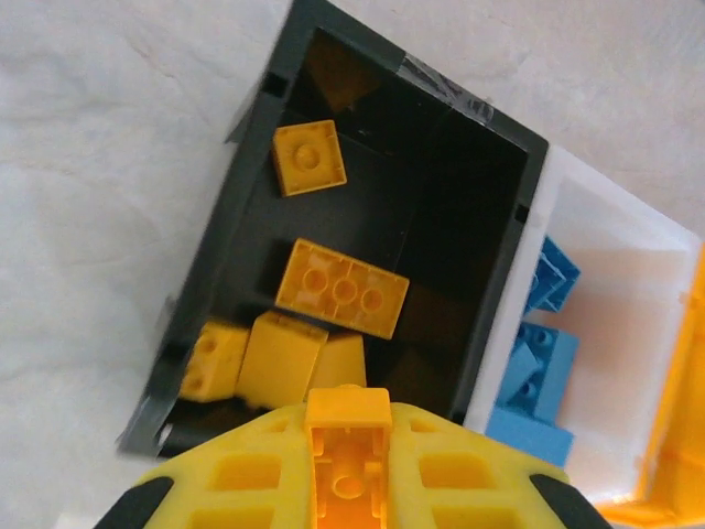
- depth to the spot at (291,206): 21.9 centimeters.
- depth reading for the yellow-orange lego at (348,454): 7.8 centimeters.
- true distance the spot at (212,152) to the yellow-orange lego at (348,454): 16.8 centimeters.
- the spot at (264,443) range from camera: 7.3 centimeters.
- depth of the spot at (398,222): 24.2 centimeters.
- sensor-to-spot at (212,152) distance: 20.5 centimeters.
